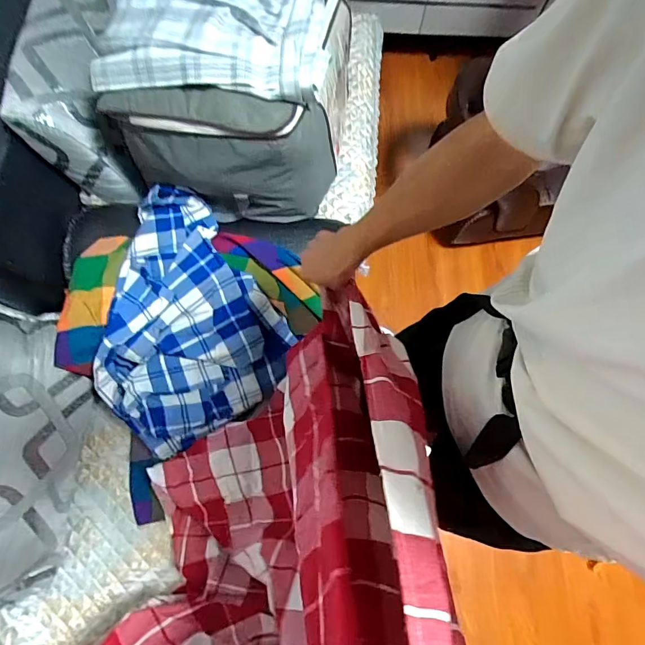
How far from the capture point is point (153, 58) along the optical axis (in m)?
0.70

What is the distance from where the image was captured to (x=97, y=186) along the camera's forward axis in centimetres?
93.7

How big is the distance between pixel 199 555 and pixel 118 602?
191 mm

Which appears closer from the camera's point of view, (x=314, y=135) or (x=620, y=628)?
(x=314, y=135)

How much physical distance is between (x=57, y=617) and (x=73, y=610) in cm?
3.9

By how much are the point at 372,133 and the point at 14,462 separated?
1140 mm

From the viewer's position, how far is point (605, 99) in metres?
0.24

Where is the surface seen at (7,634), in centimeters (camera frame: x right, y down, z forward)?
(-59.2, 58.5, 77.6)

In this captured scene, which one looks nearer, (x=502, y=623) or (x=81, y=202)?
(x=81, y=202)

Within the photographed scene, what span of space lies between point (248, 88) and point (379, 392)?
0.59m

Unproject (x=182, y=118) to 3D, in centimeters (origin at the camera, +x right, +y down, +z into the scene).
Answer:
(-24.6, -35.9, 72.7)

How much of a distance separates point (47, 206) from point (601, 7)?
104.5 centimetres

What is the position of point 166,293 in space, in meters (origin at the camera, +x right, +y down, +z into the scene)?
(-0.314, -0.058, 0.830)

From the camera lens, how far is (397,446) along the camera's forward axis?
14.75 inches

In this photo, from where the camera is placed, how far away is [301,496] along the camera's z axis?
1.565ft

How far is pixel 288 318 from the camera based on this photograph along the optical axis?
91.0cm

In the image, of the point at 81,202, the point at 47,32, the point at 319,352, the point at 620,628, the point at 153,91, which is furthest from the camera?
the point at 620,628

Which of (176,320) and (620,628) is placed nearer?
(176,320)

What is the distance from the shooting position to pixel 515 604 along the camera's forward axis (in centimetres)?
124.5

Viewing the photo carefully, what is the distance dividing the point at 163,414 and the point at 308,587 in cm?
53.8

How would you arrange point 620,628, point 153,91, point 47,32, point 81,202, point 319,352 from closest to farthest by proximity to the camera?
point 319,352, point 153,91, point 47,32, point 81,202, point 620,628

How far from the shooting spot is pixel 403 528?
31.2 cm

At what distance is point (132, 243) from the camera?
0.86m
